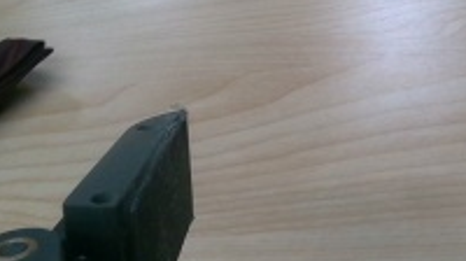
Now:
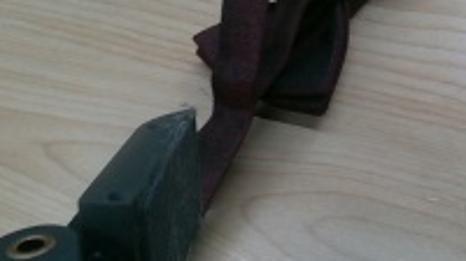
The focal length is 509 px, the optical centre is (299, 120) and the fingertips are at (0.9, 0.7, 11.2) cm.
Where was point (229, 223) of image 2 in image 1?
out of view
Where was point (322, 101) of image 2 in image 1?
out of view
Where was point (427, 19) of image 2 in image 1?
[18, 142]
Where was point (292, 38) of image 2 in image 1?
out of view
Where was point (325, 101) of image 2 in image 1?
out of view
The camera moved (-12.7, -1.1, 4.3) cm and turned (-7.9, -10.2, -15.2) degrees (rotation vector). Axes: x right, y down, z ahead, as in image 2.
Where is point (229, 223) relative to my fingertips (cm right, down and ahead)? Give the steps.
In image 1: out of view, so can't triangulate
Depth: about 14.7 cm
Right of the camera = (x - centre x) * depth / focal length = (229 - 299) * 14.7 / 509 = -2.0 cm
Down from the camera = (y - centre y) * depth / focal length = (223 - 120) * 14.7 / 509 = 3.0 cm
From the fingertips = (right, down, depth) - fingertips = (-2.0, 3.0, 14.7) - (0.9, 0.7, 11.2) = (-2.9, 2.3, 3.5) cm
Between the fingers? no
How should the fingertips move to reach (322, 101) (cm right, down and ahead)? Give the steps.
In image 1: out of view, so can't triangulate
Depth: about 16.0 cm
Right of the camera = (x - centre x) * depth / focal length = (322 - 299) * 16.0 / 509 = 0.7 cm
Down from the camera = (y - centre y) * depth / focal length = (101 - 120) * 16.0 / 509 = -0.6 cm
From the fingertips = (right, down, depth) - fingertips = (0.7, -0.6, 16.0) - (0.9, 0.7, 11.2) = (-0.2, -1.3, 4.8) cm
Between the fingers? no
